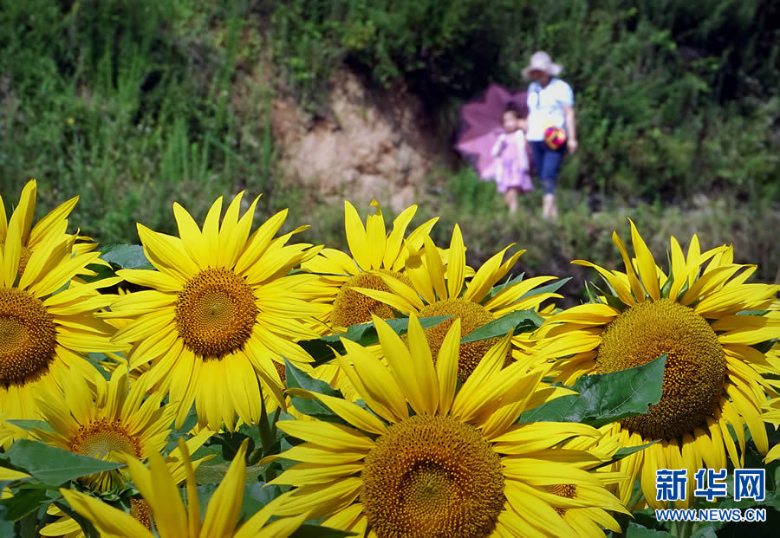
Q: distance camera the yellow sunflower at (438, 450)
[inches] A rough figure will do.
A: 40
Q: Please determine how far apart the green foliage at (605, 397) and the yellow sunflower at (438, 450) are. [inches] A rough figure will do.
A: 6
Q: please estimate depth for the green leaf at (359, 336)
[inches] A rough figure will do.
A: 44
Q: nearer the camera? the brown sunflower center at (432, 481) or point (627, 316)
A: brown sunflower center at (432, 481)
Q: Which of point (217, 243) and point (437, 443) is at the greater distance from the camera?
A: point (217, 243)
Q: Range to the green foliage at (605, 397)? [inches] A rough figure will do.
A: 43
Q: How far from the brown sunflower center at (432, 481) is the green leaf at (359, 336)? [inches] A rough figure will do.
A: 6
